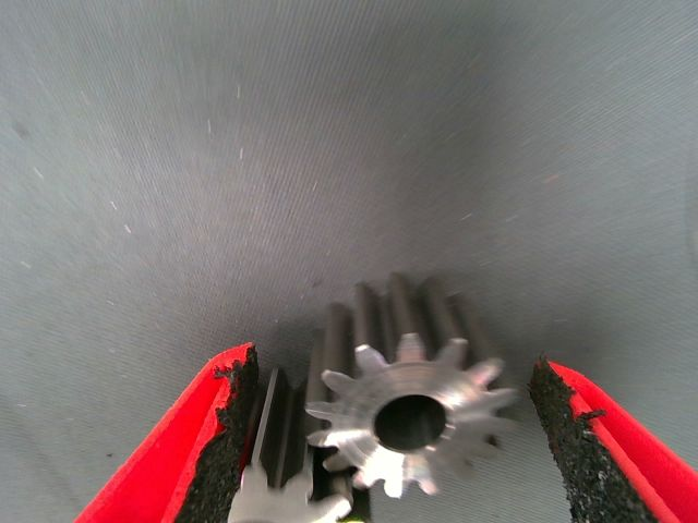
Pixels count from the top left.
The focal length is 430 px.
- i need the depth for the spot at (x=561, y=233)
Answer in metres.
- 0.096 m.
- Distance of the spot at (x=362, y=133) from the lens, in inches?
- 3.3 in.
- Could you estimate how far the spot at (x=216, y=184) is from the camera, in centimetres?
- 8.8 cm.
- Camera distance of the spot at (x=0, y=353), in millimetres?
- 103 mm.
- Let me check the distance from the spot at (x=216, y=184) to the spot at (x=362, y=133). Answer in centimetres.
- 3.2 cm.
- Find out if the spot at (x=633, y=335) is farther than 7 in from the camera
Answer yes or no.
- No.
